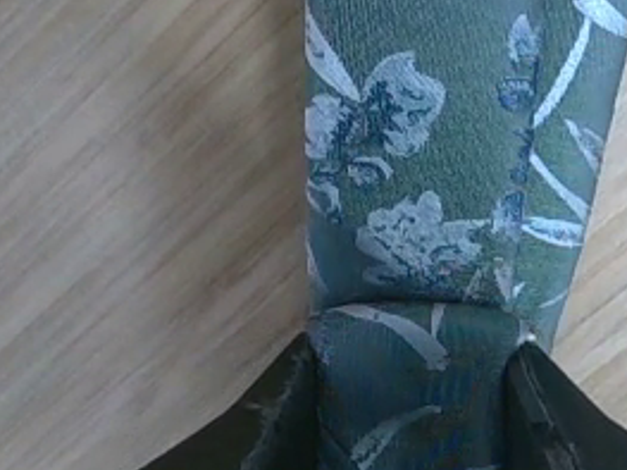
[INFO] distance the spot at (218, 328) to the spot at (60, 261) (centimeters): 2.6
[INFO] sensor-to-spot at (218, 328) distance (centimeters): 15.1
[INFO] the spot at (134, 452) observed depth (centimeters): 16.1
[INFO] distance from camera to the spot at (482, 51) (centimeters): 11.3
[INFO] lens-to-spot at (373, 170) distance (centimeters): 12.2
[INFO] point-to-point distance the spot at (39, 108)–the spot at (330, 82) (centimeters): 4.1
